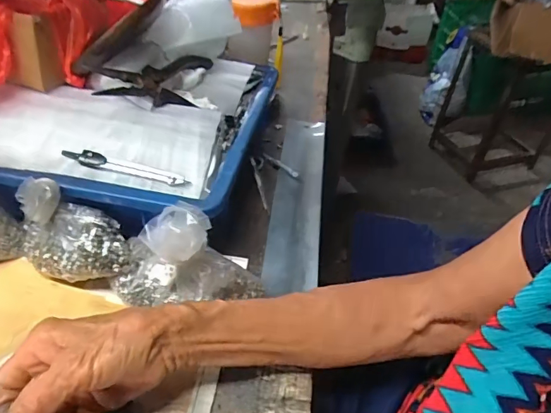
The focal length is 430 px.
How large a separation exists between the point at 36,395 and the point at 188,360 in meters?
0.089

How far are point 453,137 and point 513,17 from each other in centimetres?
63.2

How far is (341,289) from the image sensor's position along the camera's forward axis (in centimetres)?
34.2

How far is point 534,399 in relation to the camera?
0.808 ft

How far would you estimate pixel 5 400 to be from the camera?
0.259 meters

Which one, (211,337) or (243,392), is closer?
(211,337)

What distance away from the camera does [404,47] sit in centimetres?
224.9

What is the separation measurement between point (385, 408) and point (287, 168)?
0.871 ft

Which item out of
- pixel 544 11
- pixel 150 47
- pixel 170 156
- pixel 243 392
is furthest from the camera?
pixel 544 11

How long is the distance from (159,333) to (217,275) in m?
0.088

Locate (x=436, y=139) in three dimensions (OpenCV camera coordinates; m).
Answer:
(0.626, -0.264, 1.698)

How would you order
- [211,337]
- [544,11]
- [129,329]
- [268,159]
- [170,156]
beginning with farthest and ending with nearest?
[544,11] > [268,159] > [170,156] > [211,337] > [129,329]

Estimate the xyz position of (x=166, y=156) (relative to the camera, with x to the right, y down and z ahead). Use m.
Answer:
(-0.101, -0.046, 0.392)

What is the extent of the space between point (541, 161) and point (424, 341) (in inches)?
65.16

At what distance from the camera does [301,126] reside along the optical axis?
59.8 centimetres

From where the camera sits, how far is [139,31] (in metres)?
0.422

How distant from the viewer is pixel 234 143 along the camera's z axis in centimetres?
42.4

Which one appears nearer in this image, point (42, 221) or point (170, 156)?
point (42, 221)

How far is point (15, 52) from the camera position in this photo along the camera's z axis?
0.413m

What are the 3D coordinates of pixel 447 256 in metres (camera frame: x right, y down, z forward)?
(0.467, 0.136, 1.187)

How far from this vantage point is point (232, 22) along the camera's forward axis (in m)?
0.484

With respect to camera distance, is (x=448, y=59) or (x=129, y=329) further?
(x=448, y=59)

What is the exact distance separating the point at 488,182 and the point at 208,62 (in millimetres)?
1423
